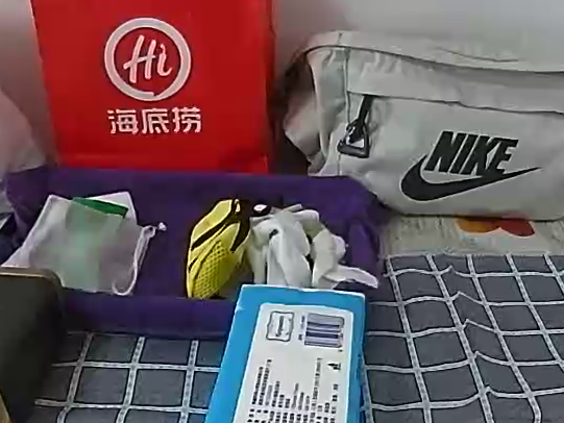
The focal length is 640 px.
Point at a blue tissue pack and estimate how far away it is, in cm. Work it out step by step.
Position in the image: (284, 418)
Edge pixels: (211, 398), (360, 409)
Size in pixels = √((360 − 211)² + (409 − 398)²) = 149 px
True size ≈ 8.8 cm
Distance = focal length × true size / size in pixels = 640 × 8.8 / 149 = 37.8 cm
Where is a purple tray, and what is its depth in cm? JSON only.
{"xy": [168, 197], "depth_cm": 65.1}
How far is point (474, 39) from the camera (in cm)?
67.8
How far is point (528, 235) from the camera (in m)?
0.605
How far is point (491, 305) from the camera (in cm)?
52.1
